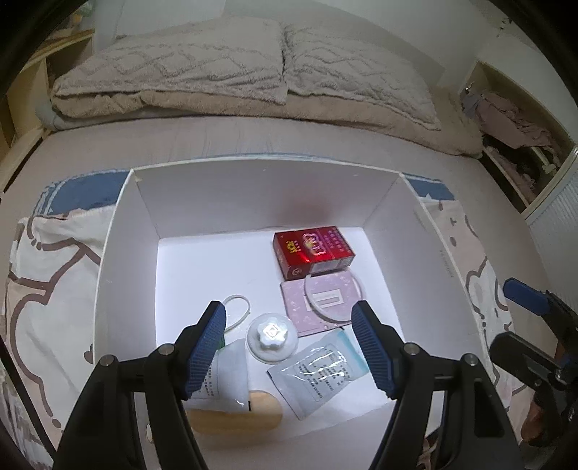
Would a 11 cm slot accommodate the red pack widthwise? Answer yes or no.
Yes.
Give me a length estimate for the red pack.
Approximately 9.2 cm.
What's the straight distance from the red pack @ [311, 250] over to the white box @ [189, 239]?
Approximately 15.2 cm.
